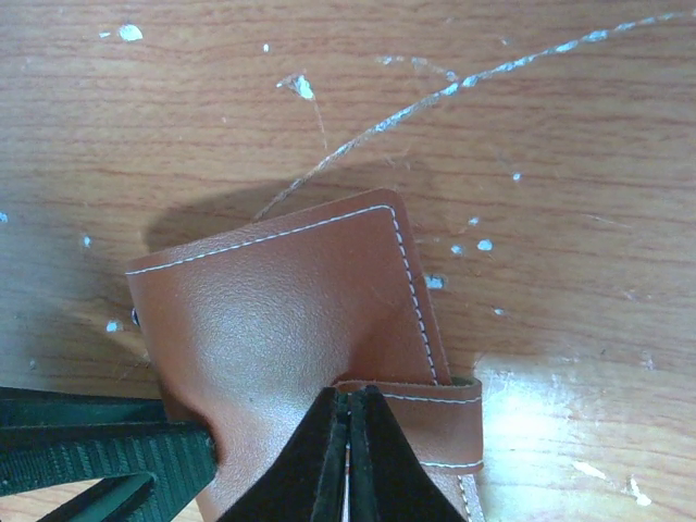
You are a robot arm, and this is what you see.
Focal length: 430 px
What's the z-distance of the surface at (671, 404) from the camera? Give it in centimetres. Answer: 10.1 cm.
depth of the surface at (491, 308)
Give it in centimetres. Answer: 10.5 cm.
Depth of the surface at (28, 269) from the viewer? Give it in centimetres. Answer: 13.5 cm.
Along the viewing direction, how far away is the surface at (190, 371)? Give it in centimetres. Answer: 11.0 cm.
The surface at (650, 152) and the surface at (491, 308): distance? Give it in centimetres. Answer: 4.8 cm.
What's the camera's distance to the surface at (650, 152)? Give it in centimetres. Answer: 9.0 cm.
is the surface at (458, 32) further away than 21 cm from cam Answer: No.
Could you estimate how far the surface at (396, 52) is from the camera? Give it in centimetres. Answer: 9.7 cm.
